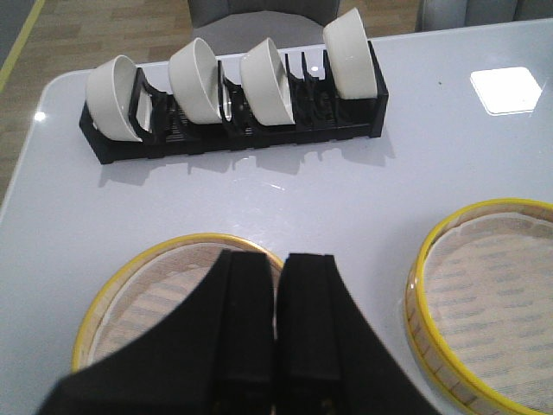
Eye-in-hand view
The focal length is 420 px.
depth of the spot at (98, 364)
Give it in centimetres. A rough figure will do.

7 cm

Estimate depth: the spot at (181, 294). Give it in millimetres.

467 mm

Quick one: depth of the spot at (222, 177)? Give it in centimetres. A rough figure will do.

58 cm

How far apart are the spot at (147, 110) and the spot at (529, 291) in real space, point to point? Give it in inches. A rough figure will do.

21 in

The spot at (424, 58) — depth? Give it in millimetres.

712 mm

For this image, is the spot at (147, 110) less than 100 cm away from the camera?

yes

